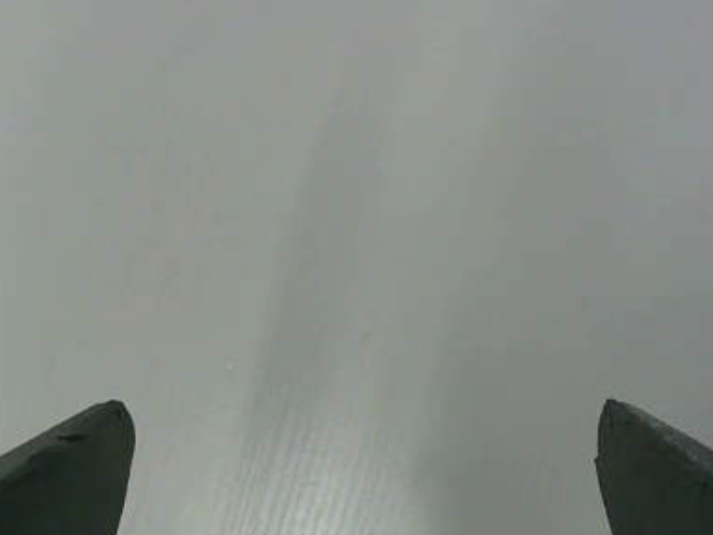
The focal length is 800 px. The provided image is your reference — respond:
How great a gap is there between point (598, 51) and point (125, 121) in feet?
0.538

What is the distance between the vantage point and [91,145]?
296mm

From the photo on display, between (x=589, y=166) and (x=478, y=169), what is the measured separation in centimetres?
3.3

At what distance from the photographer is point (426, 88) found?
0.860ft

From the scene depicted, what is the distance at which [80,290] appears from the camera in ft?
0.915

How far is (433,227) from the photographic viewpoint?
247 mm

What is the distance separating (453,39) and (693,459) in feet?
0.612

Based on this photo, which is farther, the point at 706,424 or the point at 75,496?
the point at 706,424

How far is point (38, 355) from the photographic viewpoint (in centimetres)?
27.6

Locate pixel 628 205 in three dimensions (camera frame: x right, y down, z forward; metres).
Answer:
(0.078, -0.018, 0.232)

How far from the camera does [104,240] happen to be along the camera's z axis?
0.925ft

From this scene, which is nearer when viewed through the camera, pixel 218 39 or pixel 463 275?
pixel 463 275

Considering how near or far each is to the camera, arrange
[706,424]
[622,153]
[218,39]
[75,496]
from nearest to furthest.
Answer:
1. [75,496]
2. [706,424]
3. [622,153]
4. [218,39]

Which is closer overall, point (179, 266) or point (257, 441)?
point (257, 441)

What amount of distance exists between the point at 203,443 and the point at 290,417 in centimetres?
3.0

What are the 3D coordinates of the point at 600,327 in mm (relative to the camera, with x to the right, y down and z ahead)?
(69, 17, 224)

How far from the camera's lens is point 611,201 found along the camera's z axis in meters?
0.233

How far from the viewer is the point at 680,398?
0.696 feet

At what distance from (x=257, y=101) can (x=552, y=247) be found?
0.114 metres

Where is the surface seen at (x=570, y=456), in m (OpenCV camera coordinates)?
(0.059, 0.052, 0.216)

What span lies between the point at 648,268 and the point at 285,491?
124 millimetres

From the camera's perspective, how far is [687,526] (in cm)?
10.4

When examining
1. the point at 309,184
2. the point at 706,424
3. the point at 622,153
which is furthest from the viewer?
the point at 309,184
